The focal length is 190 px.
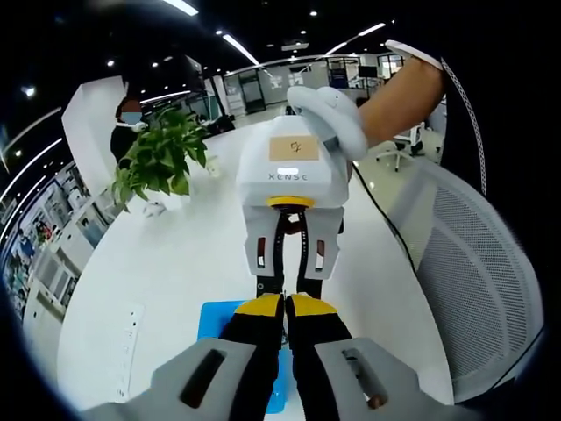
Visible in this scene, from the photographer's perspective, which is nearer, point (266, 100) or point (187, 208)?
point (187, 208)

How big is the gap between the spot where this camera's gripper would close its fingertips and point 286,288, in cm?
20.1

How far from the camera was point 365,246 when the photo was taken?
0.333m

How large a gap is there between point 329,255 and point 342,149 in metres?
0.087

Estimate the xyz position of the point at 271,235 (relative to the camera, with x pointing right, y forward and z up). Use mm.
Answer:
(-11, 157, -20)

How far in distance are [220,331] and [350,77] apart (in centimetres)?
618.6

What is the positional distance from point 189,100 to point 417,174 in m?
6.386

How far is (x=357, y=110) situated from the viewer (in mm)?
93

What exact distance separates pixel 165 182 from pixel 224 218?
0.218 m

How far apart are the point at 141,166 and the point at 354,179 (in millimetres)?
641

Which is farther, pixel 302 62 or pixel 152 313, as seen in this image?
pixel 302 62

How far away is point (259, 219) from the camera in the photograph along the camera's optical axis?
15.5 centimetres

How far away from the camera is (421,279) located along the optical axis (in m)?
0.284

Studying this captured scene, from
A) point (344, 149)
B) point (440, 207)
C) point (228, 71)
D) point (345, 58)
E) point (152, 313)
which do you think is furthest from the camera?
point (228, 71)

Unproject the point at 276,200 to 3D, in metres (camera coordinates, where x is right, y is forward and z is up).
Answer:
(-0.004, 0.100, 0.006)

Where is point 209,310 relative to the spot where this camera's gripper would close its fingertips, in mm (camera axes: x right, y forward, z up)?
(-121, 127, -97)

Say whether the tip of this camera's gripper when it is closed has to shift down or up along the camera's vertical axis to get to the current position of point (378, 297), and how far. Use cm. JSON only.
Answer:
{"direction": "down", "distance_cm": 8.0}

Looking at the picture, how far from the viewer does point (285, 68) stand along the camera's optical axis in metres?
4.717

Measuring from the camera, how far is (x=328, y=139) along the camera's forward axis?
0.325ft

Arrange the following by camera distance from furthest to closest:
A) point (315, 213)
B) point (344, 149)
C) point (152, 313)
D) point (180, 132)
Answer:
point (180, 132)
point (152, 313)
point (315, 213)
point (344, 149)

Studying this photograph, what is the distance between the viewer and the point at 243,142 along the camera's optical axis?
1090mm

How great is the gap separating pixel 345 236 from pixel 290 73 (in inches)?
249.35

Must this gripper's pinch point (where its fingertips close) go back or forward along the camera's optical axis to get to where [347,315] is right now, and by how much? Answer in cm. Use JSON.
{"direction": "forward", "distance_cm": 12.5}

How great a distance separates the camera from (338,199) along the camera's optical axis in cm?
11.1

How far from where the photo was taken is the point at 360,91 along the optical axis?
3.846 metres

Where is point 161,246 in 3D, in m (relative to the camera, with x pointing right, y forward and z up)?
(-0.364, 0.457, -0.102)

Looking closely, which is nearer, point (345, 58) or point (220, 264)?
point (220, 264)
